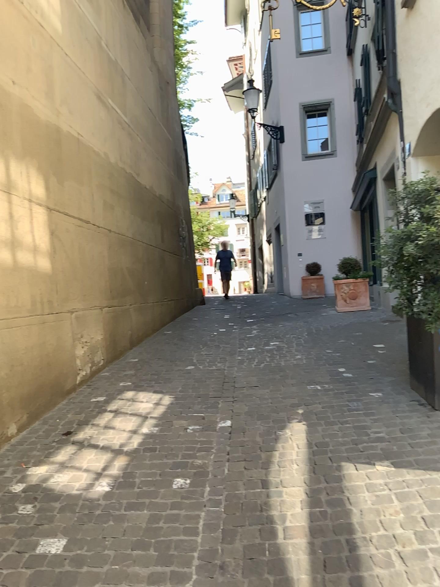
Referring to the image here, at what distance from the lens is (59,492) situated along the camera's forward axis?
2566 millimetres

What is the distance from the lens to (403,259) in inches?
137

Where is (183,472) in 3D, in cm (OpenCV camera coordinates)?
(-21, 101, 275)

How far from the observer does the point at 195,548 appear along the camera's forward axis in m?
2.08

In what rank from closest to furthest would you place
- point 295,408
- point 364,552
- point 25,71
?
point 364,552 → point 295,408 → point 25,71

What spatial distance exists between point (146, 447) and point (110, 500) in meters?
0.63

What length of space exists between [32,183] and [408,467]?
3.34 metres

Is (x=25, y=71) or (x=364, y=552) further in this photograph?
(x=25, y=71)

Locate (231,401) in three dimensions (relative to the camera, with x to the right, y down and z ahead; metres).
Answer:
(0.08, 0.87, 3.92)

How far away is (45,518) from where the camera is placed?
2336mm

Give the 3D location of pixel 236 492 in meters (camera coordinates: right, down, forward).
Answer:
(0.08, 1.02, 2.50)

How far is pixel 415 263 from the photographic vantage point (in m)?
3.39

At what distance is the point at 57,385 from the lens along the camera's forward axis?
4.12 metres

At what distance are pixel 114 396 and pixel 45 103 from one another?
2.62 meters

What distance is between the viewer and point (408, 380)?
13.4 feet

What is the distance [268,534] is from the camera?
83.6 inches

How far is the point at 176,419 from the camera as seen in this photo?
3.57m

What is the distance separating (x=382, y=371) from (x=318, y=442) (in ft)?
5.46

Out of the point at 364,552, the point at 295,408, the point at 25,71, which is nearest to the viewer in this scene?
the point at 364,552

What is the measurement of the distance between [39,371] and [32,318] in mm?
414

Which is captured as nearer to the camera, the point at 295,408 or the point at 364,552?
the point at 364,552

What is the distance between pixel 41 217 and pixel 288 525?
9.96 feet
